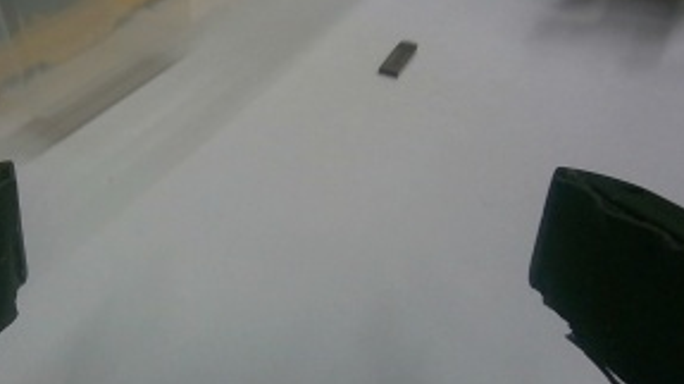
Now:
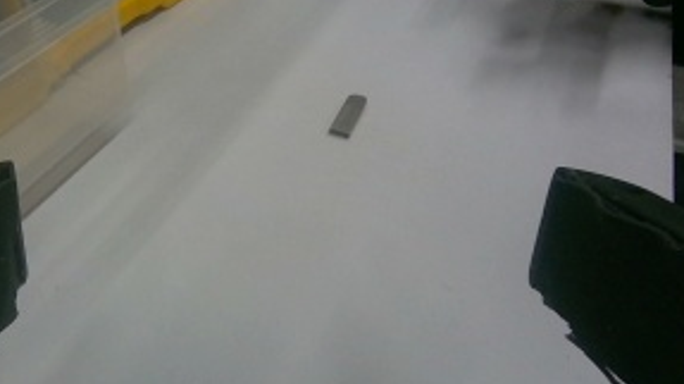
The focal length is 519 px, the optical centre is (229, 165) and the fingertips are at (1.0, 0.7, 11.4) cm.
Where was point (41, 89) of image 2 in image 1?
[108, 20]
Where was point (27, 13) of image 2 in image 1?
out of view
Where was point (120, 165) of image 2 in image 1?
[174, 91]
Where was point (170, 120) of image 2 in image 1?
[225, 56]
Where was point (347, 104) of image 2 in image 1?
[398, 48]
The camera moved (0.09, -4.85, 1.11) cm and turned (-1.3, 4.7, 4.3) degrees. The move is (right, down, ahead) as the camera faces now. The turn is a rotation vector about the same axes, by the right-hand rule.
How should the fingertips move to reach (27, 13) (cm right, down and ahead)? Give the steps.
Same point in image 1: out of view, so can't triangulate
Estimated depth ≈ 20.6 cm
Right of the camera = (x - centre x) · depth / focal length = (27 - 229) · 20.6 / 519 = -8.0 cm
Down from the camera = (y - centre y) · depth / focal length = (13 - 165) · 20.6 / 519 = -6.0 cm
From the fingertips = (right, down, depth) - fingertips = (-8.0, -6.0, 20.6) - (1.0, 0.7, 11.4) = (-9.0, -6.7, 9.2) cm
Is that point where the fingertips would close? no
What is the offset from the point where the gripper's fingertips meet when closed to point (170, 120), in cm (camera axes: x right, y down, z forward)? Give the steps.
Same point in image 1: (225, 56)
Lens distortion: small
With the camera's turn undone = (225, 56) rotated by (1.3, -4.7, -4.3) degrees = (174, 45)
Shift in y = 45 - 120 = -75 px
Pixels from centre = 45 - 165 = -120 px
Depth = (focal length · move down - pixels from centre · move ahead) / shift = (519 · (-4.85) - (-120) · 1.11) / (-75) = (-2517.15 - (-133.2)) / (-75) = -2383.95 / (-75) = 31.8 cm
Right of the camera = (x - centre x) · depth / focal length = (170 - 229) · 31.8 / 519 = -3.6 cm
Down from the camera = (y - centre y) · depth / focal length = (120 - 165) · 31.8 / 519 = -2.8 cm
From the fingertips = (right, down, depth) - fingertips = (-3.6, -2.8, 31.8) - (1.0, 0.7, 11.4) = (-4.6, -3.5, 20.4) cm
Is that point where the fingertips would close? no
